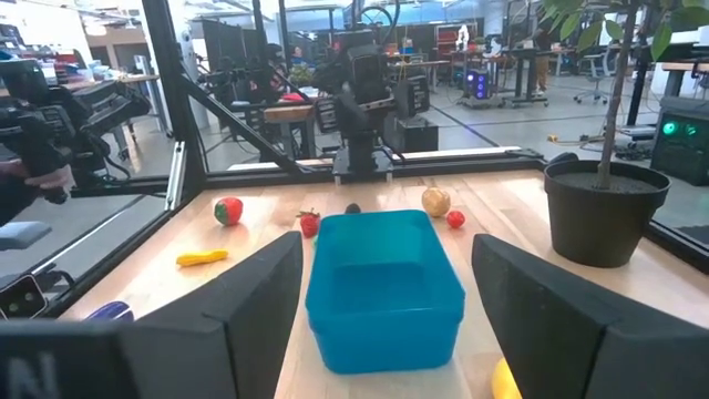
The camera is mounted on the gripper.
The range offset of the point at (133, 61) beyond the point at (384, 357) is 418.9 cm.
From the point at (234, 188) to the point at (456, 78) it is 470.3 cm.
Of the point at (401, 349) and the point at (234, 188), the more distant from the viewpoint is the point at (234, 188).
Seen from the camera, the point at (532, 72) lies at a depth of 486.0 cm.
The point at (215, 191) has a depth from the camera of 79.0 cm.
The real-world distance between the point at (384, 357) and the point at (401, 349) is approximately 1.6 cm.
